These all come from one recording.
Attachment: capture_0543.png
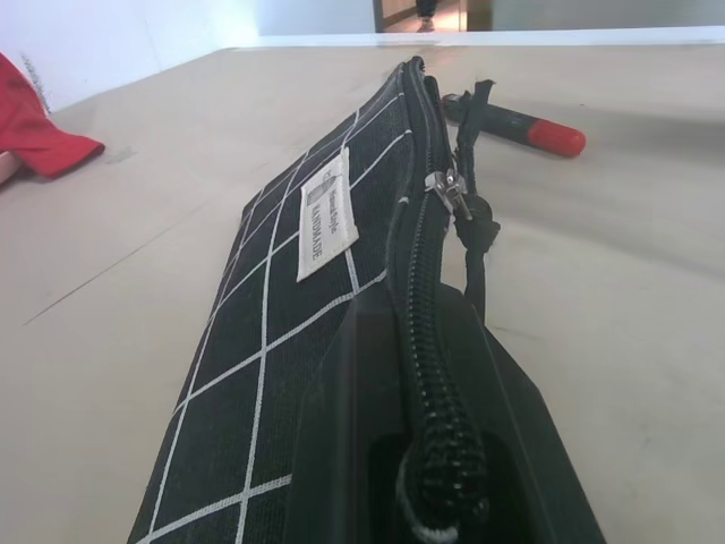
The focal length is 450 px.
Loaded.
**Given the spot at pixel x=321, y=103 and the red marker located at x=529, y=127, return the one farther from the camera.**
the spot at pixel x=321, y=103

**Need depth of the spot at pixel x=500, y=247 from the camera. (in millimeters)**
217 mm

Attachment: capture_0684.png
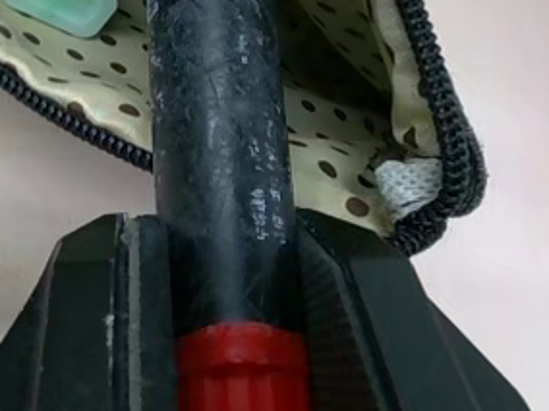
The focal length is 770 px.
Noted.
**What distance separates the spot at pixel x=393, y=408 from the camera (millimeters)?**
67 mm

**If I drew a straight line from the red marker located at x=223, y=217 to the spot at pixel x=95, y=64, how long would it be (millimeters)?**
57 mm

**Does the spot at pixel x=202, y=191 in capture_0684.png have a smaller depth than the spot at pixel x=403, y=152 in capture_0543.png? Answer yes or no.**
yes

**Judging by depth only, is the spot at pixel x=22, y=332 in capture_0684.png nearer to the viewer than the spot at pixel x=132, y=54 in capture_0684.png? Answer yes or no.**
yes

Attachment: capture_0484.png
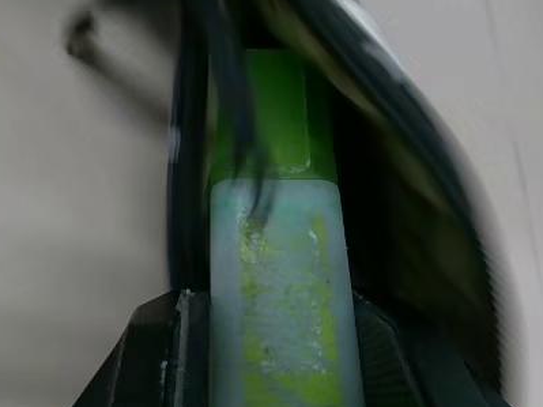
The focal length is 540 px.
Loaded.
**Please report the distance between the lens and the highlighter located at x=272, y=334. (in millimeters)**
80 mm

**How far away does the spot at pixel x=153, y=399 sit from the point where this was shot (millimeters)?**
63 mm

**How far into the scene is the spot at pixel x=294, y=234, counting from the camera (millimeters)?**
88 mm

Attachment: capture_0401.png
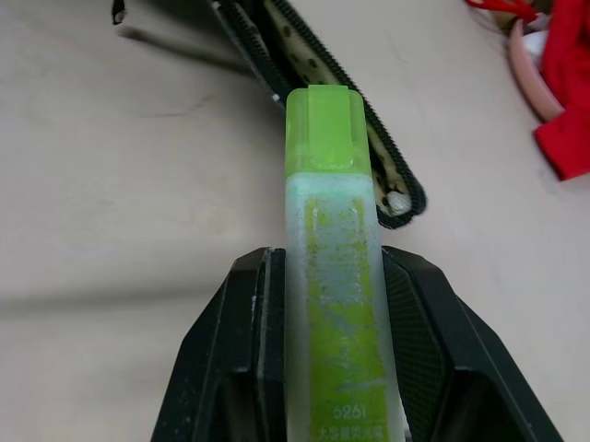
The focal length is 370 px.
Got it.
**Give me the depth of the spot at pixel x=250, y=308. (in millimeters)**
68 mm

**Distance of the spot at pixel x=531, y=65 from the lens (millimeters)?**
423 mm

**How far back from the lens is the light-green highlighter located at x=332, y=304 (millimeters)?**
83 mm

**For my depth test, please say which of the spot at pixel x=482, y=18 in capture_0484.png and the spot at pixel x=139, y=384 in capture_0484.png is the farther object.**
the spot at pixel x=482, y=18 in capture_0484.png

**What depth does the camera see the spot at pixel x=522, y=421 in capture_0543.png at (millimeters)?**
63 mm

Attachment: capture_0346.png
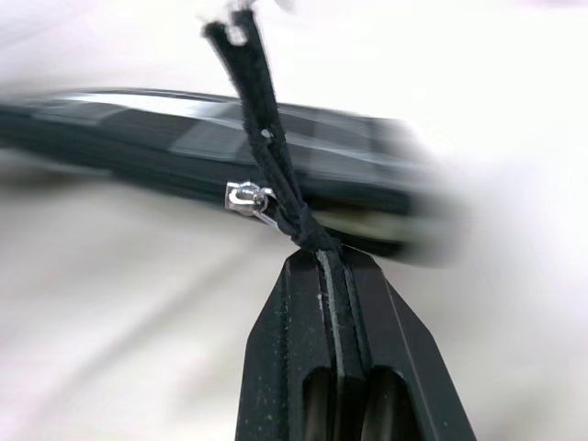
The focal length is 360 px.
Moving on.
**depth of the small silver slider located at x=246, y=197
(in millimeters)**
93 mm

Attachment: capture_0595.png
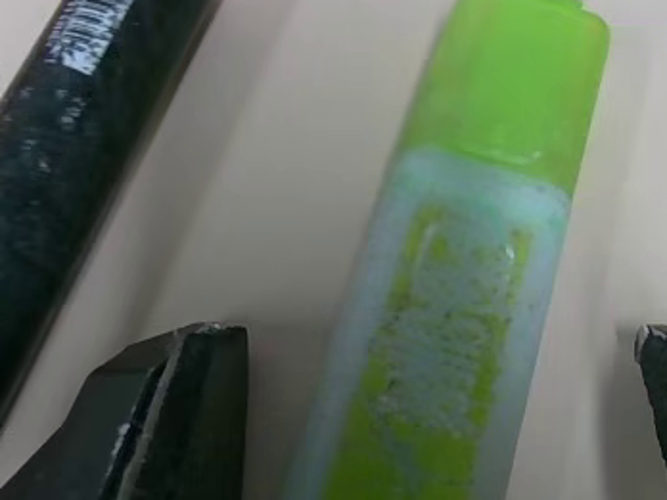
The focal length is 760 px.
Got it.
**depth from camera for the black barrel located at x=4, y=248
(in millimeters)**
94 mm

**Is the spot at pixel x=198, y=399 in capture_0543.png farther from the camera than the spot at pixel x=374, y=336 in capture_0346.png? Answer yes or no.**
yes

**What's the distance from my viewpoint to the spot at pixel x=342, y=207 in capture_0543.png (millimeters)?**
156 mm

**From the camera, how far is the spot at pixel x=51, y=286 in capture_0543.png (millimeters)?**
252 mm

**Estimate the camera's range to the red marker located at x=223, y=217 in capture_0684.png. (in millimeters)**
92 mm

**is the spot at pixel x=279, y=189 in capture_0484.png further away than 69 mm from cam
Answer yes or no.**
yes

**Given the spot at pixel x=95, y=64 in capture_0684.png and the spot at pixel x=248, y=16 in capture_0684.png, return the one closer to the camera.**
the spot at pixel x=248, y=16 in capture_0684.png

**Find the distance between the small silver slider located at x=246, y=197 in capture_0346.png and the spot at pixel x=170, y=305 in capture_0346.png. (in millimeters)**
84 mm

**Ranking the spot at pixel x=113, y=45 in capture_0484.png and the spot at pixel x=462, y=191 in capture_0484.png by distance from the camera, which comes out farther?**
the spot at pixel x=113, y=45 in capture_0484.png

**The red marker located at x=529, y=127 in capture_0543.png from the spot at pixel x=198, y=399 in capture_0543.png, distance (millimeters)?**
260 mm

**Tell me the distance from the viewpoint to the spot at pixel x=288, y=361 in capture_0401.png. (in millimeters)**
81 mm

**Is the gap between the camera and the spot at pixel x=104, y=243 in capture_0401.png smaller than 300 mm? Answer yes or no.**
yes

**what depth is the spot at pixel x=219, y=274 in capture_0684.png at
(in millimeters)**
88 mm

